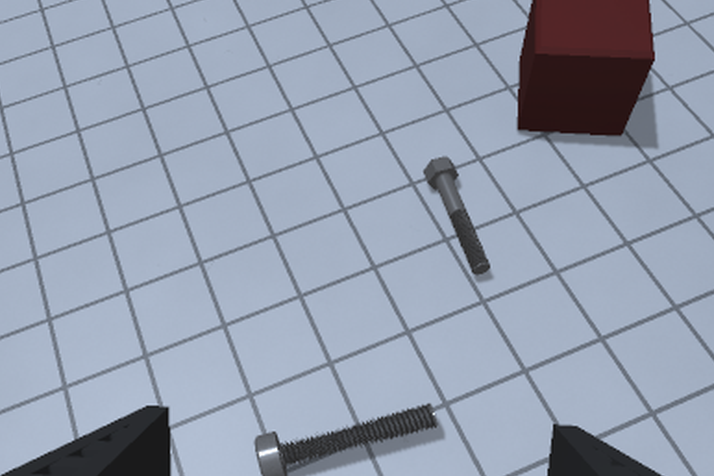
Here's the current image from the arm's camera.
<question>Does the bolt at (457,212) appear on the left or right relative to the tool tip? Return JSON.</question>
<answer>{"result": "right"}</answer>
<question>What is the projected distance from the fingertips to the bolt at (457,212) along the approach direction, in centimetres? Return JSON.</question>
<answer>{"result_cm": 6.2}</answer>
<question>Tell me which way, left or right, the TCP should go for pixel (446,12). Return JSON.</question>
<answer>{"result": "right"}</answer>
